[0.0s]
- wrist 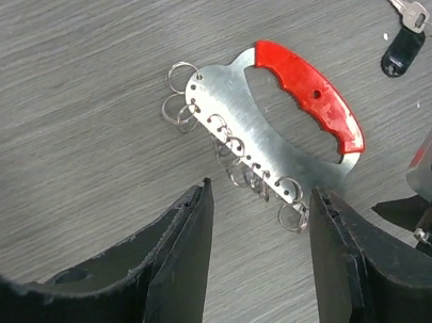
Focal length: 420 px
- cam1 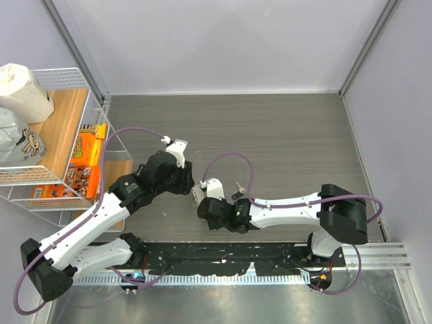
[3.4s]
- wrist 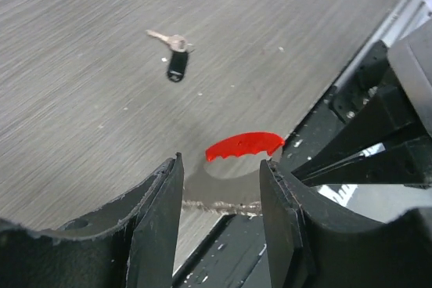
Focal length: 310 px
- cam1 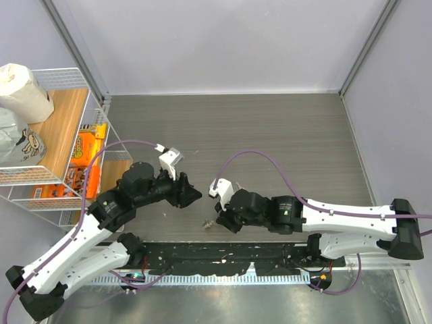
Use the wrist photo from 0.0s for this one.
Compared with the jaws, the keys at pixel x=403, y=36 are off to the right.
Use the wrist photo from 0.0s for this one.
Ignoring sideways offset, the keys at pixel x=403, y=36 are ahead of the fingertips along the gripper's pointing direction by 19.9 cm.
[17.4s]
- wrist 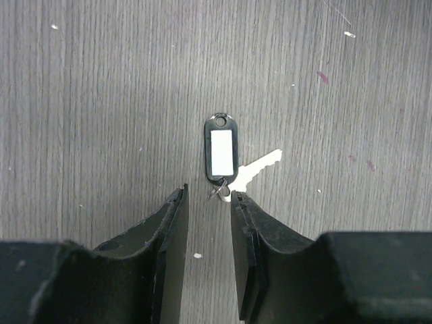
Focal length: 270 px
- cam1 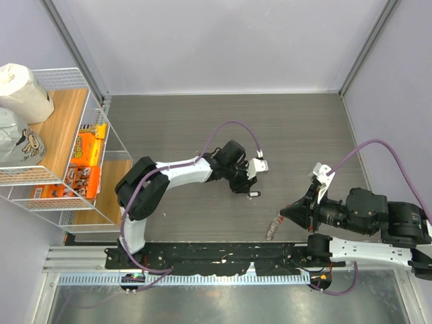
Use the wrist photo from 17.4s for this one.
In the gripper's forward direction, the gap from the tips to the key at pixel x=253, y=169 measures 3.1 cm.
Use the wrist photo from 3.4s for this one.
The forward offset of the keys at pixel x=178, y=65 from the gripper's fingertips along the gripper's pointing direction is 22.6 cm.
